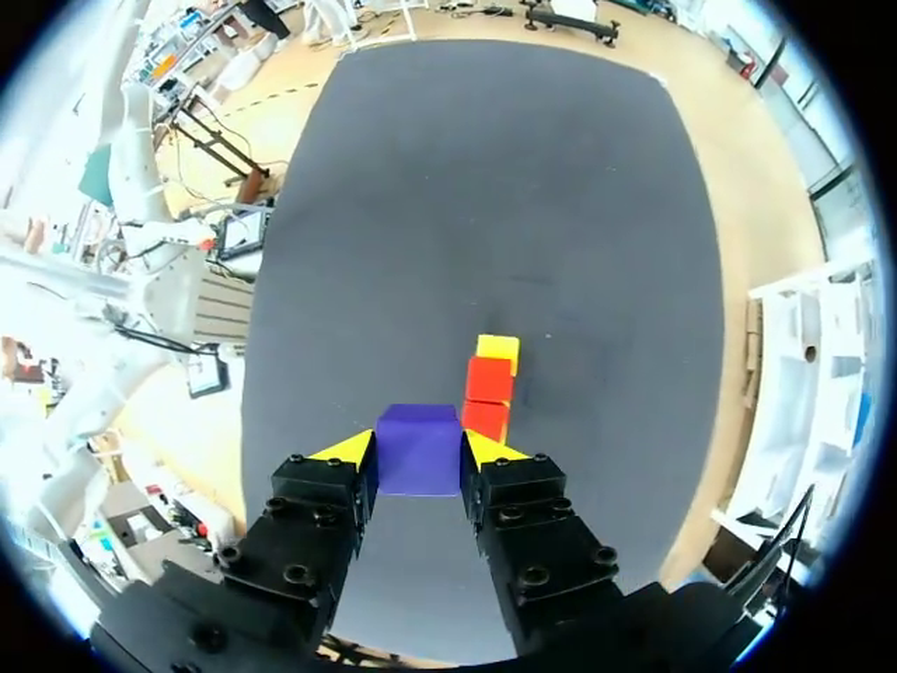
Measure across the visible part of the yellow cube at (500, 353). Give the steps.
Actual size ~ 3.2 cm
Opposite edges: (477, 351), (517, 356)
Size in the image = sqrt((517 - 477)**2 + (356 - 351)**2) = 40 px
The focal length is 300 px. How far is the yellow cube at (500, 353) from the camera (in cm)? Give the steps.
Depth = focal length * actual size / size in the image = 300 * 3.2 / 40 = 24.0 cm
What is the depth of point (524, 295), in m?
0.313
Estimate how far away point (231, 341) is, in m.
0.612
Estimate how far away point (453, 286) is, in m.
0.328
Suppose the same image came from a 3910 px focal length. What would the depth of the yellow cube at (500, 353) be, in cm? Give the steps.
Depth = focal length * actual size / size in the image = 3910 * 3.2 / 40 = 312.8 cm
